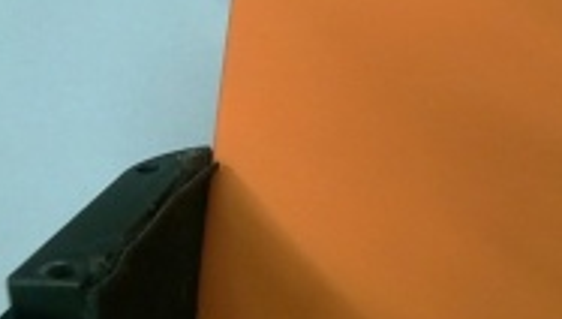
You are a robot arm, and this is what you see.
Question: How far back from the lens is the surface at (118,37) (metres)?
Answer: Around 0.177 m.

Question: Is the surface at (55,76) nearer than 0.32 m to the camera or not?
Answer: Yes.

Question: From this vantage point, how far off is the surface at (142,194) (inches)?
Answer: Around 3.1 in.

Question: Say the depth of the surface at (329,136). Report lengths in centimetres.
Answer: Around 8.4 cm.

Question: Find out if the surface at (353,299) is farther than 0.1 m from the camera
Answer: No.

